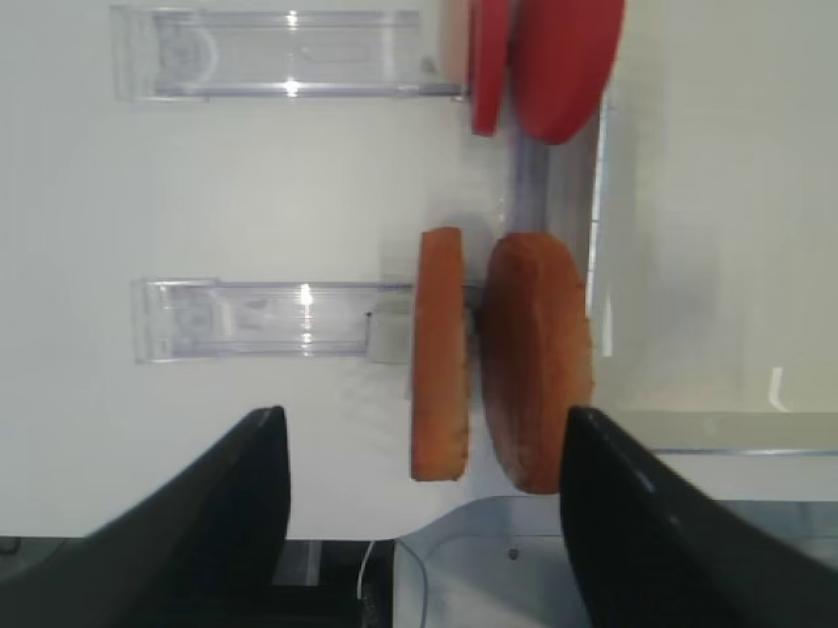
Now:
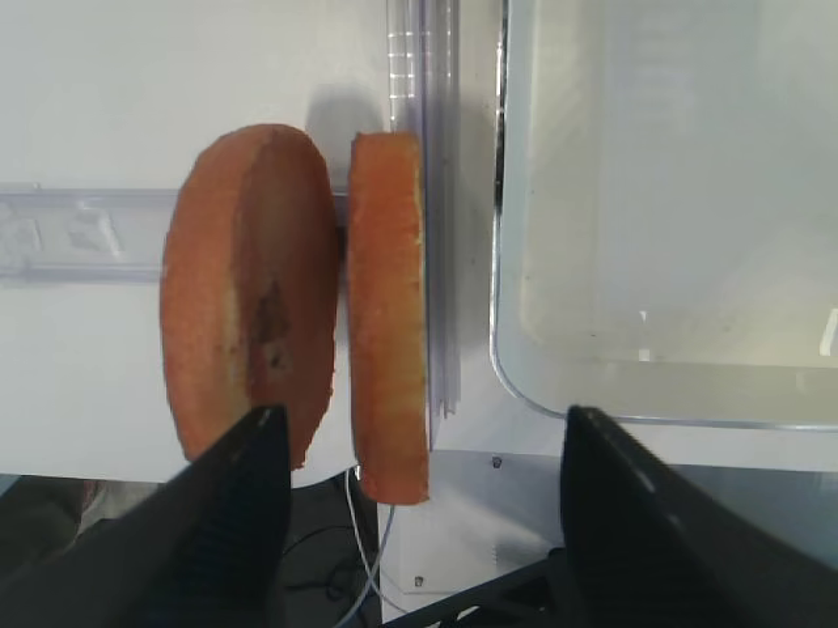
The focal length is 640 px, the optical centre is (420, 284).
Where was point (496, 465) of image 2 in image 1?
[513, 557]
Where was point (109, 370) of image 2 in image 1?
hidden
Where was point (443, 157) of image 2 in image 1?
hidden
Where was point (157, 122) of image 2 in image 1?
[325, 232]
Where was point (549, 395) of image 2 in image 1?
hidden
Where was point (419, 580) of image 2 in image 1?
out of view
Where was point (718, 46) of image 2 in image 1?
[729, 185]
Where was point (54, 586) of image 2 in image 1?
on the gripper
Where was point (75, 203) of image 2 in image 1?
[248, 293]
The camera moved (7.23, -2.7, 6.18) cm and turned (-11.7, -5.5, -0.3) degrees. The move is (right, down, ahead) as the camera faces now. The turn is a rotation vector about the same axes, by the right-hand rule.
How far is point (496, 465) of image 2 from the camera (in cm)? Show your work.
Match in image 1: (513, 557)
Lens distortion: small
Without the rotation = (513, 557) rotated by (11.7, 5.5, 0.3) degrees = (568, 417)
Disparity in x = 568 - 496 = 72 px
Pixels from centre = 568 - 420 = 148 px
Depth = (focal length × move right - pixels from centre × move ahead) / disparity = (640 × 7.23 - 148 × 6.18) / 72 = (4627.2 - 914.64) / 72 = 3712.56 / 72 = 51.6 cm
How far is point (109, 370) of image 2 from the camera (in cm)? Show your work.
Match in image 1: hidden, so can't triangulate
Depth ≈ 25.5 cm
